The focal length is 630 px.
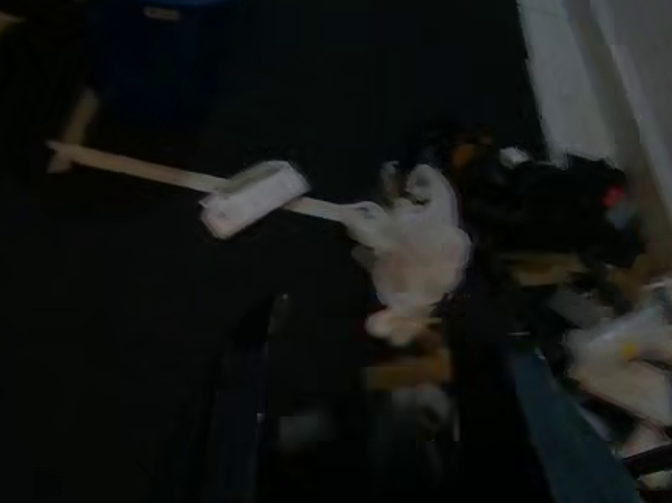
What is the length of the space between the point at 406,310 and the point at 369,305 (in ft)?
0.17

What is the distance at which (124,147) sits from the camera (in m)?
0.90

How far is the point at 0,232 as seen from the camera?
77.7 centimetres

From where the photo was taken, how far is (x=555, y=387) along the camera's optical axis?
8.4 centimetres

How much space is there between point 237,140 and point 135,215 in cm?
21.1

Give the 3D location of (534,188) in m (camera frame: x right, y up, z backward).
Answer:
(0.301, 0.097, -0.960)

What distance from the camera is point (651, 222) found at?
108.2 cm

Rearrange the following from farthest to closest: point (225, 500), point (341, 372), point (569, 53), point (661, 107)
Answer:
point (569, 53) → point (661, 107) → point (341, 372) → point (225, 500)

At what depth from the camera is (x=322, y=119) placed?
1.04m

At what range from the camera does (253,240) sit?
87.1 cm

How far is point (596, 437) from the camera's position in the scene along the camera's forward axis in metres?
0.08

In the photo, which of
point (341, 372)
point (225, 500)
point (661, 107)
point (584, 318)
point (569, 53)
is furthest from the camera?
point (569, 53)

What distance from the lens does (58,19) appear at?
1.00 m

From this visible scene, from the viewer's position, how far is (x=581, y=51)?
54.80 inches

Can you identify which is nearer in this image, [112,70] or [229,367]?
[229,367]

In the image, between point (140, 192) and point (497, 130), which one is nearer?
point (140, 192)

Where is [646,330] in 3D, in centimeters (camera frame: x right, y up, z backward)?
(42.1, -10.6, -87.0)

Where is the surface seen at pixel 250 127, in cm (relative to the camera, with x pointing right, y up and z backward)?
(-13.5, 19.6, -98.7)

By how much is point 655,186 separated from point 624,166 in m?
0.11

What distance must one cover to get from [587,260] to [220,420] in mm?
1009

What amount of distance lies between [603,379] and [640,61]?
0.68 meters

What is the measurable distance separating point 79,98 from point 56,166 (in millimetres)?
136
